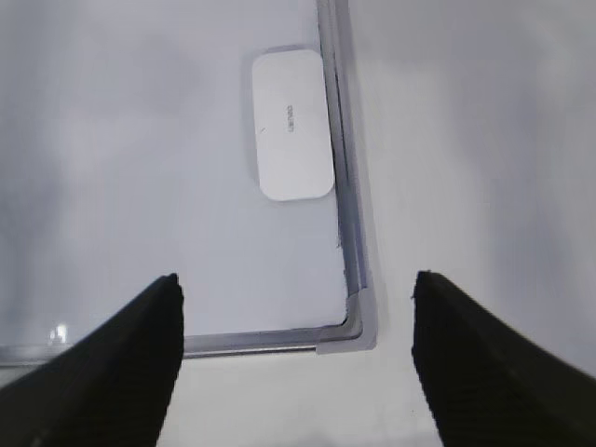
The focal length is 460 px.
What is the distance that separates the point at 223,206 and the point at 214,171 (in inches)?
1.30

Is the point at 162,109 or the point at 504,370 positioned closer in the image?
the point at 504,370

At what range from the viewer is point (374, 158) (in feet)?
1.305

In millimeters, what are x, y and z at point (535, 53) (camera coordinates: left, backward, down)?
(-207, -404, -134)

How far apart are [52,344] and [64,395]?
0.375 metres

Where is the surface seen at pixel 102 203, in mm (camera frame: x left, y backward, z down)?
(176, -411, -3)

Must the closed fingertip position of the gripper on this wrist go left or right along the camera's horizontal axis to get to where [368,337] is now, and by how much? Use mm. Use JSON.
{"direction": "right", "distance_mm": 55}

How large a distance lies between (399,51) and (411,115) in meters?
0.062

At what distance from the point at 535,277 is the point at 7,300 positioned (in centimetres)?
44.6

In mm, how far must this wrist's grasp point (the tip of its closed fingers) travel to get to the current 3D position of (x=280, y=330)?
265

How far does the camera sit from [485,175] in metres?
0.387

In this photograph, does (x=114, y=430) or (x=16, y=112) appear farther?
(x=16, y=112)

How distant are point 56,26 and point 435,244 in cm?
41.4

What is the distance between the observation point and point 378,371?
36.5cm

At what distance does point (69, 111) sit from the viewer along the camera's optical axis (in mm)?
433

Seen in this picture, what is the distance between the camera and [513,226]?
0.377 meters

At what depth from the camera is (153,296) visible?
103mm

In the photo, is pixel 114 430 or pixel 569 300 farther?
pixel 569 300

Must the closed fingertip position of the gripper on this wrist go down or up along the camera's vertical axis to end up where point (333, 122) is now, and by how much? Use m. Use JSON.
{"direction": "up", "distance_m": 0.100}

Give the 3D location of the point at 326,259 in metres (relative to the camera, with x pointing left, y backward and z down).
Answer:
(-0.022, -0.383, 0.044)

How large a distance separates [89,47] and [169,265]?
229mm

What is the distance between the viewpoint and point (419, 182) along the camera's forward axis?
390mm

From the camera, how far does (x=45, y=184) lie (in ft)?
1.378

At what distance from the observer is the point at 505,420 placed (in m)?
0.071

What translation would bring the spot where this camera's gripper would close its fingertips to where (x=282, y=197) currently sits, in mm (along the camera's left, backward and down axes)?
(13, -260, -33)
